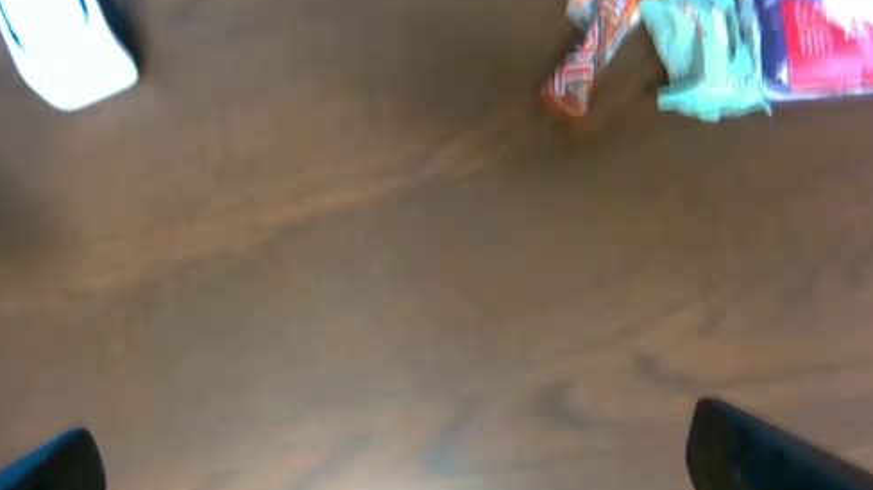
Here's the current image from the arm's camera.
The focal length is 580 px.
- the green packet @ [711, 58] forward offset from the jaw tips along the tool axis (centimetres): 37.7
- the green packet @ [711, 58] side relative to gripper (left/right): right
